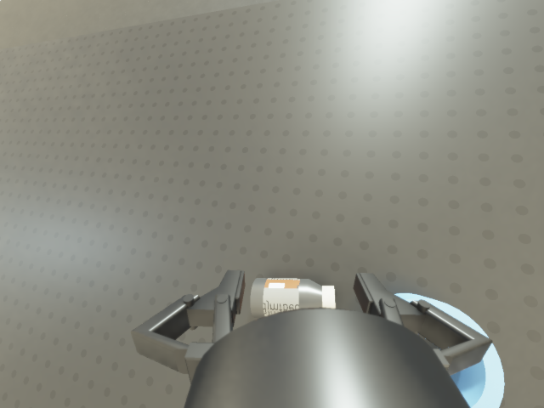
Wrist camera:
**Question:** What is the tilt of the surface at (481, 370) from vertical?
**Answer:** 1°.

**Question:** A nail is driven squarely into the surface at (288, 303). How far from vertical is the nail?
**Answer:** 7°.

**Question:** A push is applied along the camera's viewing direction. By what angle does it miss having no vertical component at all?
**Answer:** 68°.

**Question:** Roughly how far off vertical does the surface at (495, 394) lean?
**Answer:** 90°.

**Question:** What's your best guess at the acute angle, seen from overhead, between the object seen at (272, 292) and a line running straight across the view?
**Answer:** 0°.

